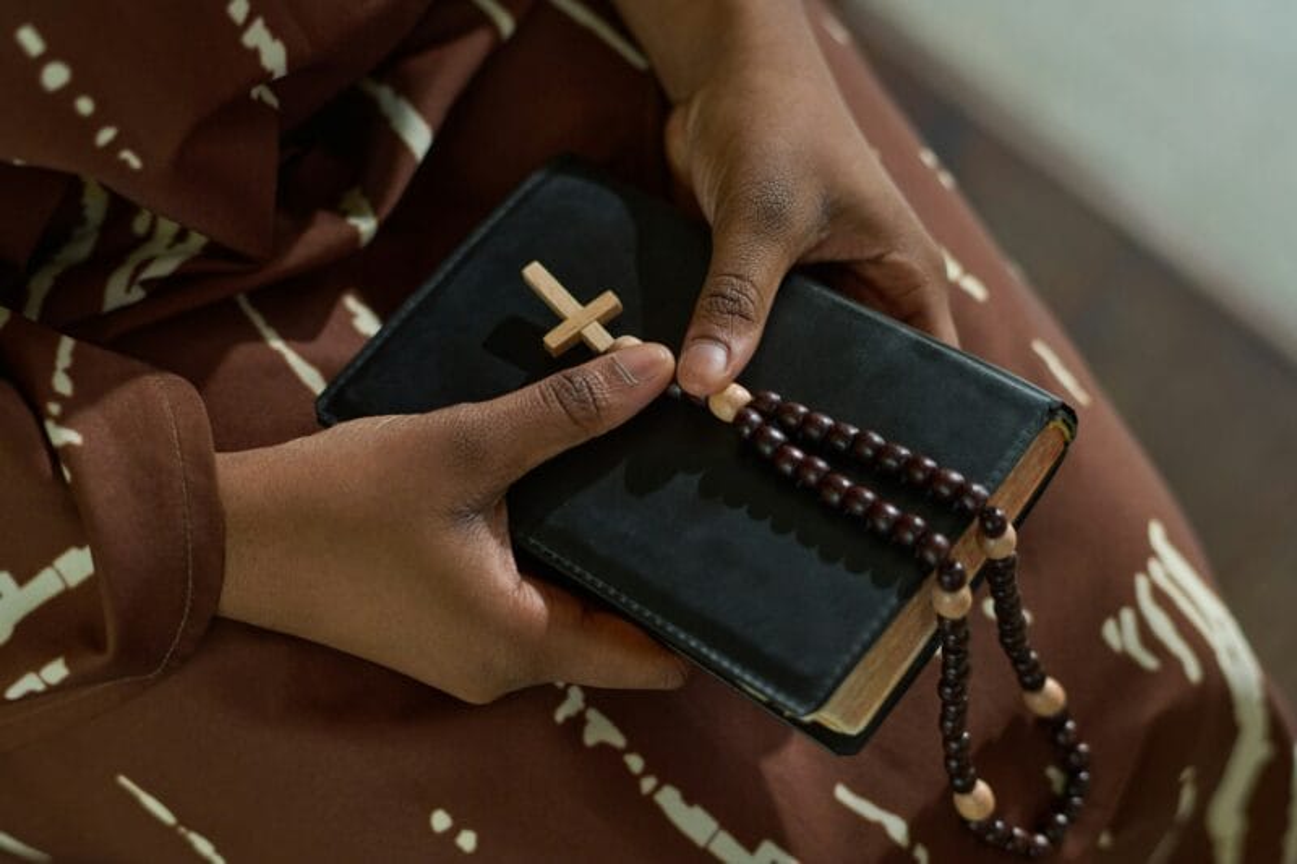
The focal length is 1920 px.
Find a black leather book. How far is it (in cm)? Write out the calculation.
Pixel: (694, 466)
Edge pixels: (428, 284), (973, 569)
Size in the image = sqrt((973 - 428)**2 + (569 - 284)**2) = 615 px
Actual size ~ 17.8 cm
Distance from the camera = focal length * actual size / size in the image = 1920 * 17.8 / 615 = 55.6 cm
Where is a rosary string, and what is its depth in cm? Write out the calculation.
Pixel: (947, 592)
Edge pixels: (769, 391), (1077, 816)
Size in the image = sqrt((1077 - 769)**2 + (816 - 391)**2) = 525 px
Actual size ~ 15.0 cm
Distance from the camera = focal length * actual size / size in the image = 1920 * 15.0 / 525 = 54.9 cm
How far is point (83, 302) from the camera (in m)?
0.590
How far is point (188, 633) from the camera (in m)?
0.566
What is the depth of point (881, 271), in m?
0.636
